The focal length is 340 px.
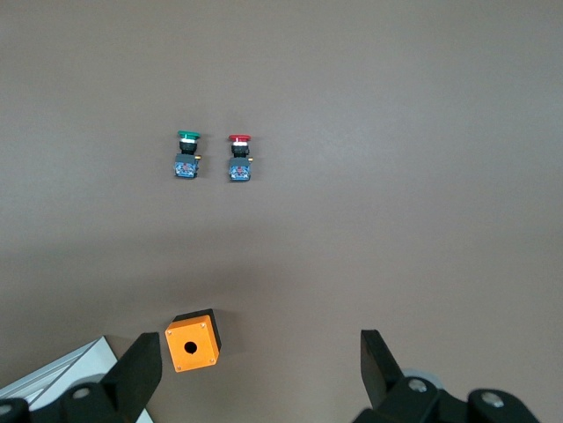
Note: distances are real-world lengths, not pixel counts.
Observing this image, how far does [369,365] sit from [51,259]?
67.1cm

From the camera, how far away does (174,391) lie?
0.654 meters

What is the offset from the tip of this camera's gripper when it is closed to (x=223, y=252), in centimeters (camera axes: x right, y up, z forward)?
(-9.9, -1.3, 46.4)

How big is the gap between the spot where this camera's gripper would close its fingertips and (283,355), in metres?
0.533

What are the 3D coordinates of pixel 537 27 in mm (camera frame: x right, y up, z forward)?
(445, 325, 594)

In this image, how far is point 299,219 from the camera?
62.5 cm

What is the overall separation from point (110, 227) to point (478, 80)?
71.4 cm

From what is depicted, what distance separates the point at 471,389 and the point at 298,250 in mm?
443

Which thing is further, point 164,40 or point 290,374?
point 290,374

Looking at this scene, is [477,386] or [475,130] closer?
[475,130]

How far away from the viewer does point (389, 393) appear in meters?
0.106

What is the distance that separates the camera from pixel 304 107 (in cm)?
60.3

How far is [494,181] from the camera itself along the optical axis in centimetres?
62.2

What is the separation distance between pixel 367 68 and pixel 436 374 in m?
0.593

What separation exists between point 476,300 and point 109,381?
691mm

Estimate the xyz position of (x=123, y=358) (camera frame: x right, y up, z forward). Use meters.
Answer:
(-0.059, -0.054, 0.125)

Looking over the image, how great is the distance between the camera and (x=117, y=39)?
584 millimetres

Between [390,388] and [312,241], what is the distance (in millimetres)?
518

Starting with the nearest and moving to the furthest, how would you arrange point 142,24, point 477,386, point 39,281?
point 142,24
point 39,281
point 477,386

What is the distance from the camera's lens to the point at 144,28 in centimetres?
58.3

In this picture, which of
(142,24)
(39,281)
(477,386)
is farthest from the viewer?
(477,386)

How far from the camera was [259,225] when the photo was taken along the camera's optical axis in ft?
2.048

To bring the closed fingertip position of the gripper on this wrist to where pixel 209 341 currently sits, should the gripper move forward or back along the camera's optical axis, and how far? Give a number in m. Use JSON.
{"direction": "forward", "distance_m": 0.417}

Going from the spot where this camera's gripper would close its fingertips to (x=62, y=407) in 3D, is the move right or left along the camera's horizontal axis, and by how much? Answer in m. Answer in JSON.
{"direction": "left", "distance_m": 0.053}

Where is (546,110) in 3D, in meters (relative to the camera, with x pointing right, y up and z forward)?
(0.476, 0.185, 0.610)

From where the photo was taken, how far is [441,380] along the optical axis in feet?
2.173
